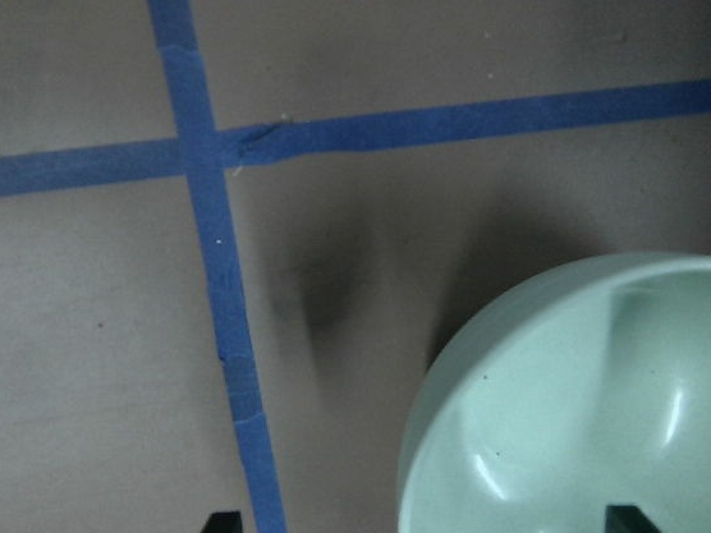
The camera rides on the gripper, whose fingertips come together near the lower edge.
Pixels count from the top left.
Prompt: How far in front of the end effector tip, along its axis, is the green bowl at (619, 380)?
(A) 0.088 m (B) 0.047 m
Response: B

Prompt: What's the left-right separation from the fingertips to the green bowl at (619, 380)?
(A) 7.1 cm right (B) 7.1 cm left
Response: A

